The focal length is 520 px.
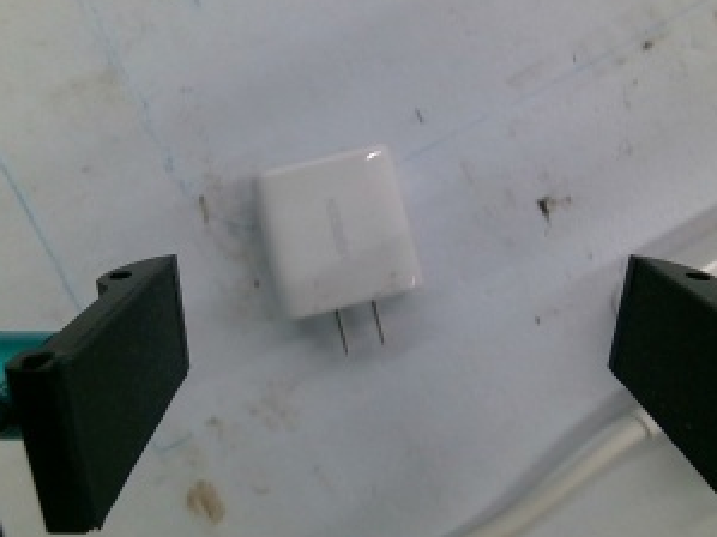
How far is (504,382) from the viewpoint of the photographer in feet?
0.624

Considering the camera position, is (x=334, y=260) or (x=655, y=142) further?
(x=655, y=142)

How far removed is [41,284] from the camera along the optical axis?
0.598 ft

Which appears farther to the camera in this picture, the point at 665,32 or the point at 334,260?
the point at 665,32

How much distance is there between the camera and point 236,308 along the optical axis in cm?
18.6

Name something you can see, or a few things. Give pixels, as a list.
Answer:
- small white plug adapter (339,231)

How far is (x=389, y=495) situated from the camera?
185 millimetres

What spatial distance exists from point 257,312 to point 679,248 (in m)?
0.160

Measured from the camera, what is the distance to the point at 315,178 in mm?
181

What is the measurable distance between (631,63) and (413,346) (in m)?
0.137

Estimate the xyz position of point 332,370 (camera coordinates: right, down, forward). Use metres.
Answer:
(-0.010, 0.037, 0.187)

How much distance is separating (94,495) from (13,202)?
152 millimetres

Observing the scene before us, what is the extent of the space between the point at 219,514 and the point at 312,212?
11.1 centimetres

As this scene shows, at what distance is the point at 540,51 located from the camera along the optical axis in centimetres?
19.8

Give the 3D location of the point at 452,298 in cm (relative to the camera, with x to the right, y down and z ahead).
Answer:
(3.4, 1.1, 19.1)

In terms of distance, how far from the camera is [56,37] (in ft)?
0.617

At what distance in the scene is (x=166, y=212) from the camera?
0.612 ft
